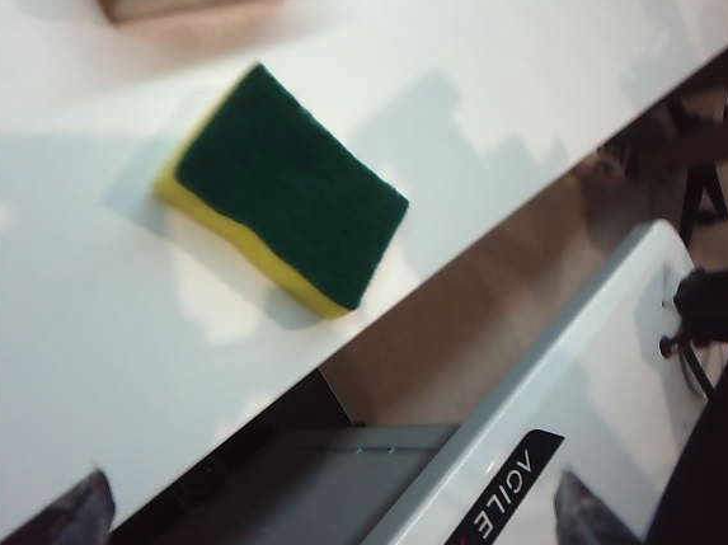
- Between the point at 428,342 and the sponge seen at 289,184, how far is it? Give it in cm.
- 105.5 centimetres
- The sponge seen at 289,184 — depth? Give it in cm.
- 25.7 centimetres
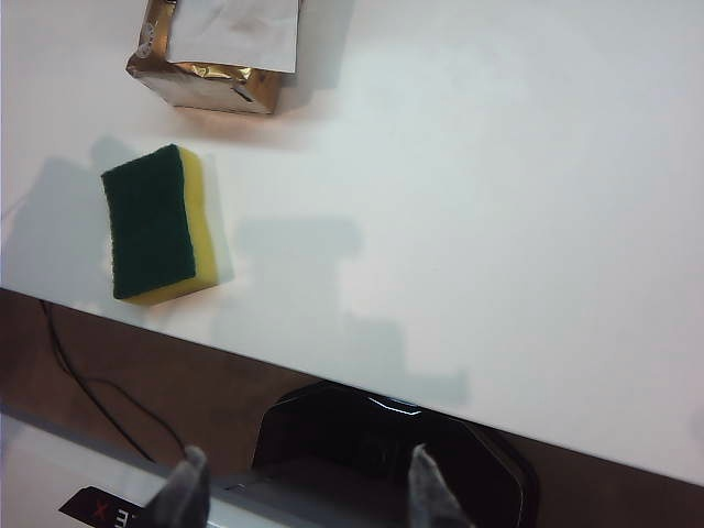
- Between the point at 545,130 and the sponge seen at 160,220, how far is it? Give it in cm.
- 26.9 centimetres
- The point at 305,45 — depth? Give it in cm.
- 37.5 centimetres
